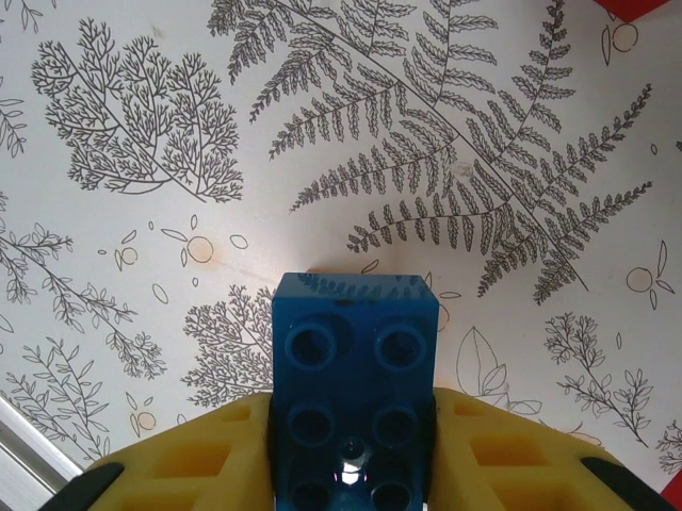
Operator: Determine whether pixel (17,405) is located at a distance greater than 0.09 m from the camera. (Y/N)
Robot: Y
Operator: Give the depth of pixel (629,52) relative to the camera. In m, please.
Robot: Seen from the camera, pixel (629,52) lies at a depth of 0.119 m.
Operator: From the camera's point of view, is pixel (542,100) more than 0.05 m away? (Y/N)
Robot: Y
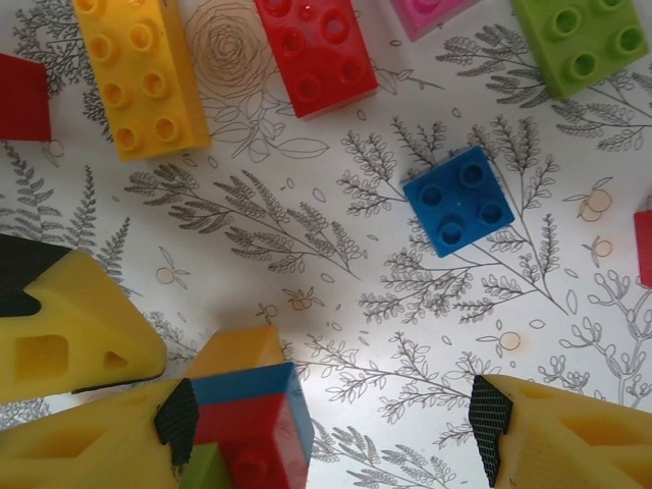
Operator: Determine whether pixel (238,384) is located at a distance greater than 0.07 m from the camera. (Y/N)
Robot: Y
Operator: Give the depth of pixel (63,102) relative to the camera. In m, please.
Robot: Seen from the camera, pixel (63,102) lies at a depth of 0.170 m.
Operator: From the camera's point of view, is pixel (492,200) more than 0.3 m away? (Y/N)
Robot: N
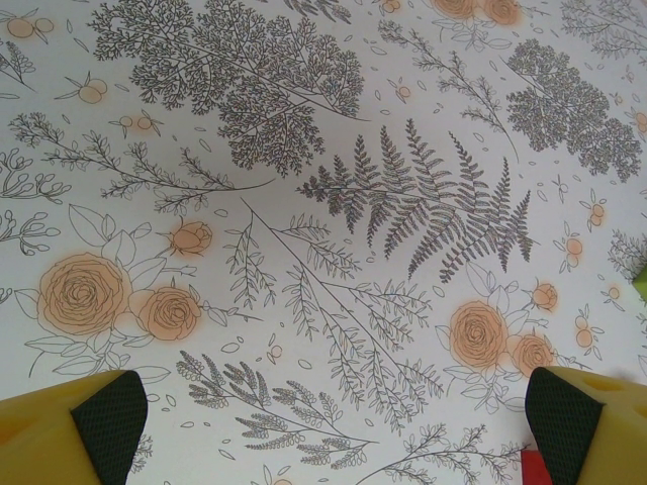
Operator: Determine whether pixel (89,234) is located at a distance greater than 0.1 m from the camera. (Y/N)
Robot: Y
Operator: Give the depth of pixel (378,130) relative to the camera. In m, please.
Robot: Seen from the camera, pixel (378,130) lies at a depth of 0.246 m.
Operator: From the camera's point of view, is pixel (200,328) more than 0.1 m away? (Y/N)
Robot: Y
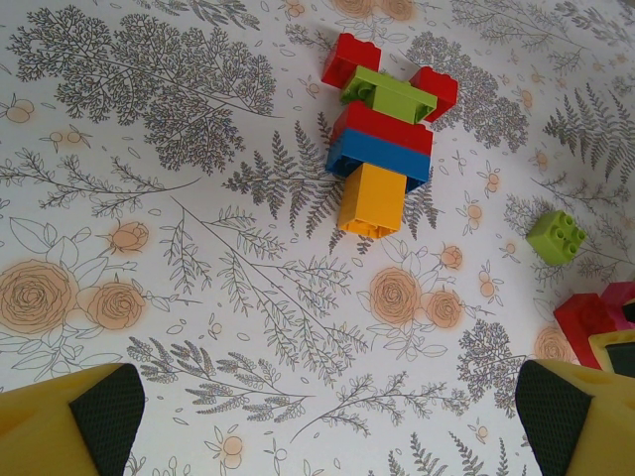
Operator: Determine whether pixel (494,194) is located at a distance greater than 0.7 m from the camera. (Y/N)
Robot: N
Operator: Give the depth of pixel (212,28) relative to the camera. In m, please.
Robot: Seen from the camera, pixel (212,28) lies at a depth of 0.265 m.
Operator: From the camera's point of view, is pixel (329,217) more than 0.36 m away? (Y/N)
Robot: N
